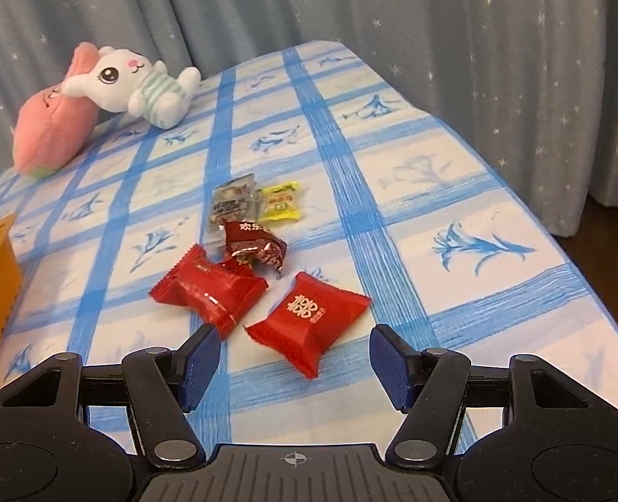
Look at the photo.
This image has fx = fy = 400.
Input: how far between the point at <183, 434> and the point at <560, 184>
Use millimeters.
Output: Just about 1258 millimeters.
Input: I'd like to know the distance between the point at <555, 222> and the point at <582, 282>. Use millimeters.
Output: They're about 1117 millimeters apart.
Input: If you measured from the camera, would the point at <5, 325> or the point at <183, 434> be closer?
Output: The nearer one is the point at <183, 434>.
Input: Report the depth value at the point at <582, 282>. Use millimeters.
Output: It's 200 millimeters away.
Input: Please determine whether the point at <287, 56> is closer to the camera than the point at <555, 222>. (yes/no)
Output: Yes.
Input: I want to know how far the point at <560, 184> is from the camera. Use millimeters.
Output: Maybe 1035 millimeters.
